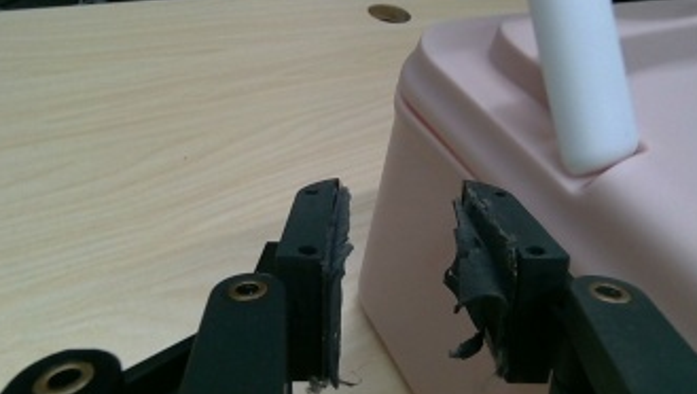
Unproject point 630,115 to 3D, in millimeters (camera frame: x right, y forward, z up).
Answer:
(65, 103, 19)

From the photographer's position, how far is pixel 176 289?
23.6 cm

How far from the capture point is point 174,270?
0.801 feet

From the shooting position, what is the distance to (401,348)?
20.7cm

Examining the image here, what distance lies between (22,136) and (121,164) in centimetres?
7.0

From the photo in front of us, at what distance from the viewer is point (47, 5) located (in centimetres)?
162.0

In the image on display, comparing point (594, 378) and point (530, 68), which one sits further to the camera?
point (530, 68)

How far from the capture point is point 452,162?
139mm

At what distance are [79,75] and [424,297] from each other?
0.324 meters

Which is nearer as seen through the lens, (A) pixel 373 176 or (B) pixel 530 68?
(B) pixel 530 68

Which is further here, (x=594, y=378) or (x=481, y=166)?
(x=481, y=166)

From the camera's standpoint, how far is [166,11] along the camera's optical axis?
1.470 feet

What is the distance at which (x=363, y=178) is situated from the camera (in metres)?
0.315

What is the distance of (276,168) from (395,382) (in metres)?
0.159

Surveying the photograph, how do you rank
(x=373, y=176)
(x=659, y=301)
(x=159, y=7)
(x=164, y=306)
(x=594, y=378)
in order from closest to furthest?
(x=594, y=378) < (x=659, y=301) < (x=164, y=306) < (x=373, y=176) < (x=159, y=7)

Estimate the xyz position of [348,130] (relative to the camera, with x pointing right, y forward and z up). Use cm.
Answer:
(0.0, 35.1, 5.1)

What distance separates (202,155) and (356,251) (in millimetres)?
125

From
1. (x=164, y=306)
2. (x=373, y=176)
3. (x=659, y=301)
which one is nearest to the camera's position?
(x=659, y=301)

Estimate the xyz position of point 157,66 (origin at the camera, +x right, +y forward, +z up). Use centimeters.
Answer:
(-15.5, 37.9, 10.6)

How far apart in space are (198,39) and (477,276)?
1.329 feet

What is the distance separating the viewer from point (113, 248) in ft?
0.816

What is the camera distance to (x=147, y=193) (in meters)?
0.280
